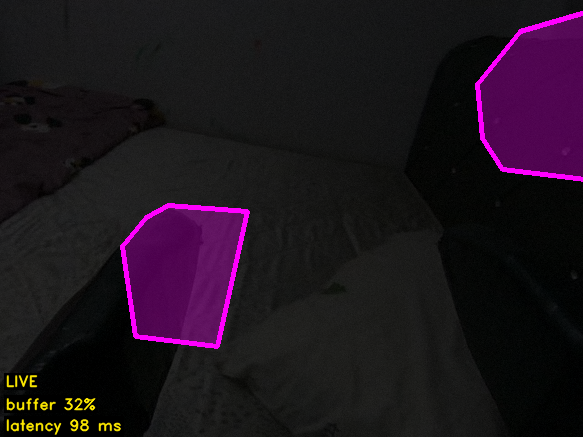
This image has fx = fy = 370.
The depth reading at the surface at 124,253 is 72 mm.
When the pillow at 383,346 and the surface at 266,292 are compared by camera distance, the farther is the surface at 266,292.
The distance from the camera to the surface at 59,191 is 924 mm.
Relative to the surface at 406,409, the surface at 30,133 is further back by 757 mm.
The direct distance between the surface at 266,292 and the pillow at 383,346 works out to 325 mm.
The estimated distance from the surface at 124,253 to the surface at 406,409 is 405 mm.
